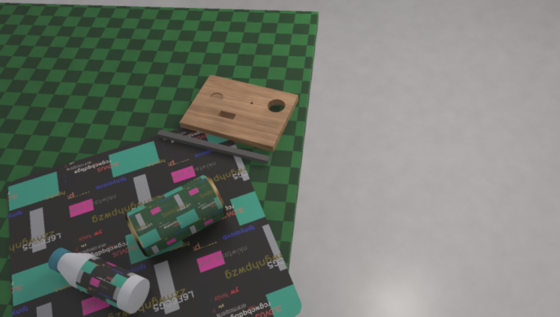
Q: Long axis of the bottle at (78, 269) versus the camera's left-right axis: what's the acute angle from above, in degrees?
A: Approximately 24°.
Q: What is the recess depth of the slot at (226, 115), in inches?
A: Approximately 0.4 inches.
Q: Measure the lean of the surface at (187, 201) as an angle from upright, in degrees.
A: Approximately 72°.
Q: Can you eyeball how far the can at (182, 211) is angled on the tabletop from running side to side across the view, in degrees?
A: Approximately 31°.
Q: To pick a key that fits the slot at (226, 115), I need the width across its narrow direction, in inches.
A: Approximately 0.5 inches.
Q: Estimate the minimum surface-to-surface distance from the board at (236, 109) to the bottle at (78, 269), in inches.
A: Approximately 10.0 inches.
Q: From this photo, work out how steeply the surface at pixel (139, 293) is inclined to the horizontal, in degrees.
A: Approximately 90°.
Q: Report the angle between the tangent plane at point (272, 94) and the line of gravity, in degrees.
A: Approximately 90°.
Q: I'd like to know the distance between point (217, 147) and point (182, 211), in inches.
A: Approximately 6.2 inches.
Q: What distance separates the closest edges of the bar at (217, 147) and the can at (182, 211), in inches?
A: Approximately 3.0 inches.
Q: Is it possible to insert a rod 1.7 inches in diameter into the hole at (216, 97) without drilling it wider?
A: Nope.
